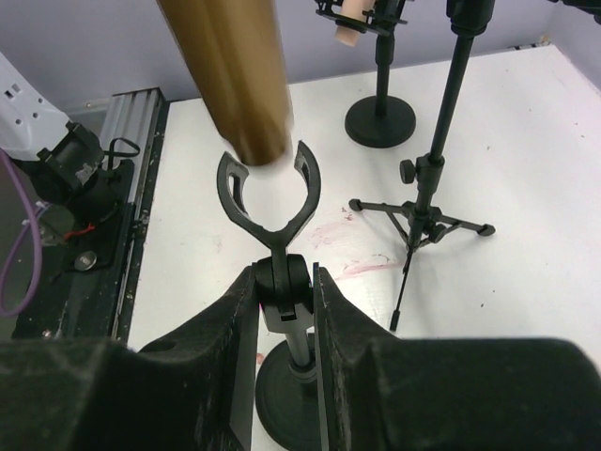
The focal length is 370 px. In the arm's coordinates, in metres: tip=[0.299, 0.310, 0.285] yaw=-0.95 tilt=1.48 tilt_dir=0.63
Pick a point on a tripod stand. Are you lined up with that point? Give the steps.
Tripod stand: at (470, 16)
Going straight down, the gripper lands at: (288, 276)
Offset right in the image ~ 0.111 m
Offset up in the image ~ 0.158 m
Image right, in the arm's axes = (cos(yaw), sin(yaw)) = (cos(-0.95), sin(-0.95)) = (0.582, -0.813)
Image up, in the arm's axes = (-sin(yaw), cos(yaw)) = (0.813, 0.582)
Move = offset right * image right + offset up * image up = 0.111 * (0.582, -0.813) + 0.158 * (0.813, 0.582) = (0.193, 0.002) m
Target = tip + move = (0.299, 0.310) + (0.193, 0.002) = (0.492, 0.312) m
Length of the move = sqrt(0.193**2 + 0.002**2) = 0.193 m
Lined up (within 0.02 m)? 0.193 >= 0.02, so no
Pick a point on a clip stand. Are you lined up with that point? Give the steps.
Clip stand: at (276, 389)
Going straight down, the gripper lands at: (288, 276)
Offset right in the image ~ -0.045 m
Offset up in the image ~ 0.010 m (as if seen from straight overhead; perspective puts the point's pixel below the landing spot)
Image right, in the arm's axes = (cos(yaw), sin(yaw)) = (cos(-0.95), sin(-0.95)) = (0.582, -0.813)
Image up, in the arm's axes = (-sin(yaw), cos(yaw)) = (0.813, 0.582)
Move = offset right * image right + offset up * image up = -0.045 * (0.582, -0.813) + 0.010 * (0.813, 0.582) = (-0.018, 0.042) m
Target = tip + move = (0.299, 0.310) + (-0.018, 0.042) = (0.281, 0.352) m
Length of the move = sqrt((-0.018)**2 + 0.042**2) = 0.046 m
Lined up (within 0.02 m)? 0.046 >= 0.02, so no
